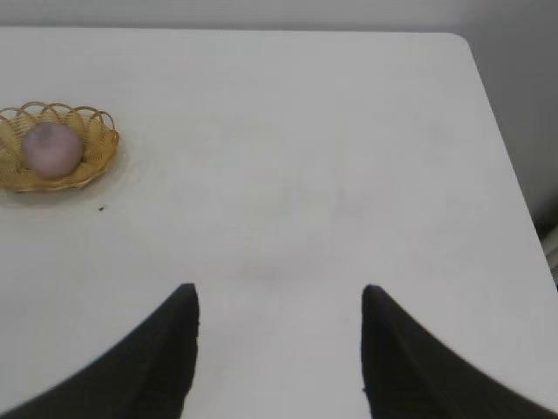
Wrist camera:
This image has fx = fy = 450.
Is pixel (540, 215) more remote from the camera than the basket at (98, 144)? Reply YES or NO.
YES
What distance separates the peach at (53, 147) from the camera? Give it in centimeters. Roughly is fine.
49 cm
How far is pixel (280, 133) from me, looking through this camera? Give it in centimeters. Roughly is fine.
57 cm
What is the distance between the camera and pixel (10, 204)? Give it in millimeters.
499 mm
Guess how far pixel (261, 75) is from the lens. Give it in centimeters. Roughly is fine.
63 cm
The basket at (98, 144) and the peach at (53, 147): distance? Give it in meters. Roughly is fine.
0.05 m
